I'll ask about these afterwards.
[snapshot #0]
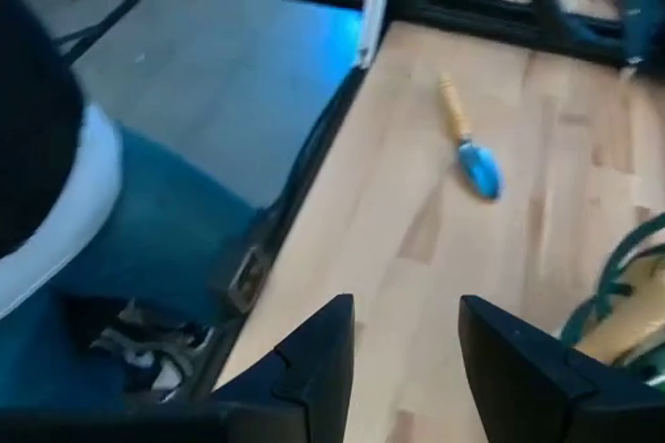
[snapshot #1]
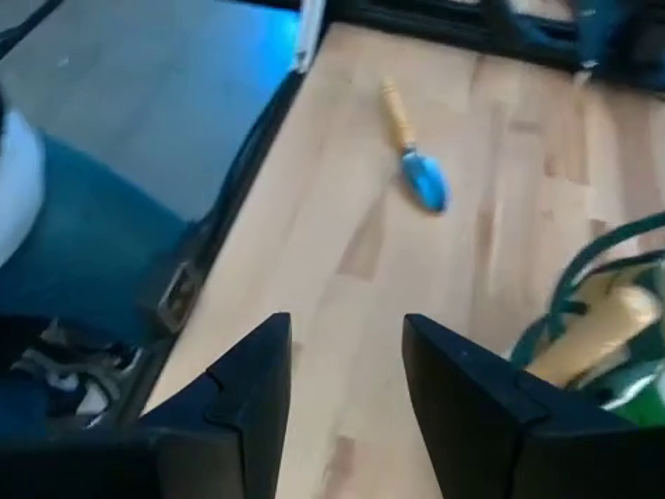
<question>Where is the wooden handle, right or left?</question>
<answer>Right</answer>
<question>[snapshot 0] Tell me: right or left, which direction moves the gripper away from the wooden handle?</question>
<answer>Left</answer>
